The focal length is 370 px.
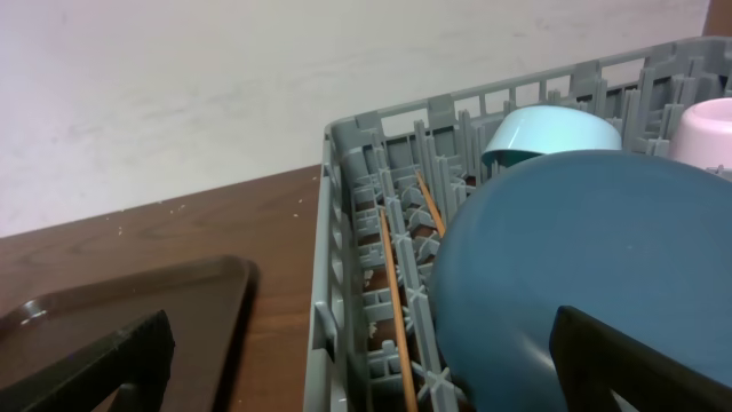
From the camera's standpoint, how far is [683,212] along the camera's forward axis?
0.593ft

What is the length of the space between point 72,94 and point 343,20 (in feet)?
1.37

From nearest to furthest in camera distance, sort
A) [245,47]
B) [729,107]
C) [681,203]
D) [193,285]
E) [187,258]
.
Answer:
1. [681,203]
2. [729,107]
3. [193,285]
4. [187,258]
5. [245,47]

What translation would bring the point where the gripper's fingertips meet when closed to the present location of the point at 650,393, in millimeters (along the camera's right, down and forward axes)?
(51, -1, -29)

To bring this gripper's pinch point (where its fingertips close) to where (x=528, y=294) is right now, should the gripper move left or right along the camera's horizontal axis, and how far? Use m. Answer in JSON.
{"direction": "right", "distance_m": 0.076}

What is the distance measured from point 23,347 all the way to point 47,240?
293mm

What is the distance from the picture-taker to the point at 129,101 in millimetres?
555

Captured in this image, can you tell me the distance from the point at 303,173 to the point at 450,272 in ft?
1.44

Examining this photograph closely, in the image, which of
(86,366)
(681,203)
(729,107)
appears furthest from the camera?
(729,107)

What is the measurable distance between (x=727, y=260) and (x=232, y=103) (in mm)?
566

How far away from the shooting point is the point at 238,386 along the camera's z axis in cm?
28.9

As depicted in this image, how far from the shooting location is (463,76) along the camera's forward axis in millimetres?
553

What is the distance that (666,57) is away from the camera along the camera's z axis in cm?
45.7

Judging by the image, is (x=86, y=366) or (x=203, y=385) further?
(x=203, y=385)

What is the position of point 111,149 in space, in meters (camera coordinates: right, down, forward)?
(-0.402, -0.088, 0.590)

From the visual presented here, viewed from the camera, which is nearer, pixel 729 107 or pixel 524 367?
pixel 524 367

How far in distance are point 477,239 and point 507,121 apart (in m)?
0.18

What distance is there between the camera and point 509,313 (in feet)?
0.55

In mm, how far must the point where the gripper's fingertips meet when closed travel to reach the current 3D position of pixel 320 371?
74

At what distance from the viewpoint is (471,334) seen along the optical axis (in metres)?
0.18

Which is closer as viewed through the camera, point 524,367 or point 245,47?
point 524,367

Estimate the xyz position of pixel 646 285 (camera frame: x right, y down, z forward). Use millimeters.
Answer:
(123, 35, 159)

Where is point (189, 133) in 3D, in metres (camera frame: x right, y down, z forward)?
(-0.273, -0.112, 0.584)

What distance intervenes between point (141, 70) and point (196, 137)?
0.12 metres

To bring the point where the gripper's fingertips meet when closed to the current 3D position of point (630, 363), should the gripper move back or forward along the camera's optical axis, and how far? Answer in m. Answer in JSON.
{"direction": "back", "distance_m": 0.026}

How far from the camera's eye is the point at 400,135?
488 mm

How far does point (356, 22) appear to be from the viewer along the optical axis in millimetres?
513
